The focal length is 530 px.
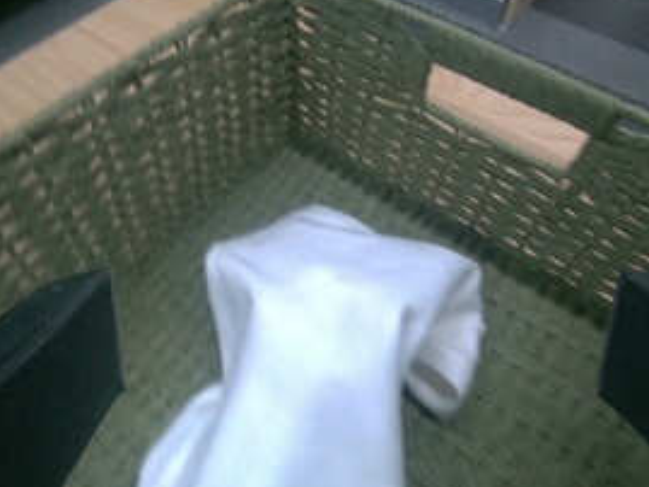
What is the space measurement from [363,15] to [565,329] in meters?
0.192

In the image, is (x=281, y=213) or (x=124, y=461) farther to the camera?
(x=281, y=213)

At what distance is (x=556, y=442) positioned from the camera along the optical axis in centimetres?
24.4

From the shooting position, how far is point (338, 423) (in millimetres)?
177

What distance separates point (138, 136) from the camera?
0.244 meters

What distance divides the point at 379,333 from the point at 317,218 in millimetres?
102

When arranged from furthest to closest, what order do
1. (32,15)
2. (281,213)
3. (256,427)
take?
(32,15)
(281,213)
(256,427)

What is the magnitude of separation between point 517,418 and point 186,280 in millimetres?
184

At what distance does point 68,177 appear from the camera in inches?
8.62

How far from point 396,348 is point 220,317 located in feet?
0.278

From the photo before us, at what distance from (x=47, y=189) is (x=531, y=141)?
0.298 meters

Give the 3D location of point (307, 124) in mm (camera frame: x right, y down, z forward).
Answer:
(-11, -77, 341)

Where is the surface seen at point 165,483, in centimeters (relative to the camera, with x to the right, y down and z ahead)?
(-6.3, 9.6, 20.5)

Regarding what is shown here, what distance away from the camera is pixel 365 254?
0.231 m

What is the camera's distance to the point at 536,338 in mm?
274

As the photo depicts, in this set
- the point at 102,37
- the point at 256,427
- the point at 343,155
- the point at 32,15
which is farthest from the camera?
the point at 32,15

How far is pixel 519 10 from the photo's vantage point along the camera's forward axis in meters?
1.460

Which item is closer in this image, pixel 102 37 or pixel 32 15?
pixel 102 37

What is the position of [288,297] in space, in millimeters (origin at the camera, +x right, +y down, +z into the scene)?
(-14, 21, 203)

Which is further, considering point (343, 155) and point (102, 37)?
point (102, 37)

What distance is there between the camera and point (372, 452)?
0.575 ft

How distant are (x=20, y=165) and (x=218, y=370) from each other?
0.129m

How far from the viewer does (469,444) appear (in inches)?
9.57
